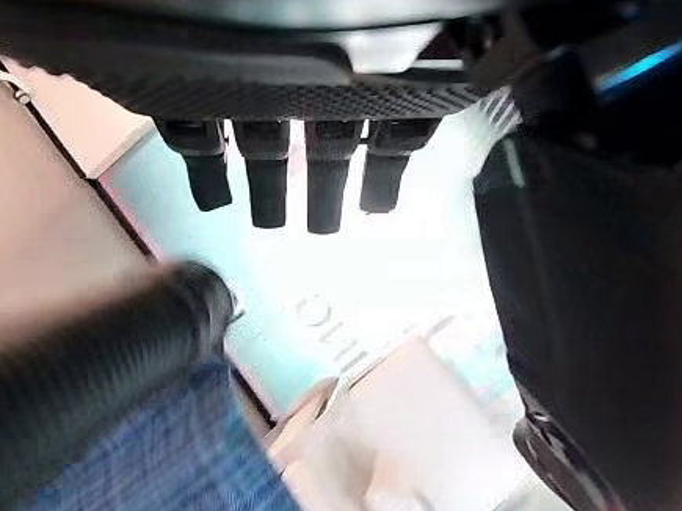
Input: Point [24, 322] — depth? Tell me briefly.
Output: Approximately 81 millimetres.
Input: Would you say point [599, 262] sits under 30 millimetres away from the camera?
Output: No
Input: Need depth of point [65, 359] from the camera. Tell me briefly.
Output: The depth is 77 millimetres.
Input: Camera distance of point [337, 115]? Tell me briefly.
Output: Around 75 millimetres.
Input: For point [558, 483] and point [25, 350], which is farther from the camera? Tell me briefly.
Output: Point [558, 483] is farther.
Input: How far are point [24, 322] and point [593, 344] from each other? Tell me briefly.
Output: That's roughly 92 millimetres.
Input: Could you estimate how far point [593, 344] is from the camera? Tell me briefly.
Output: Close to 67 millimetres.
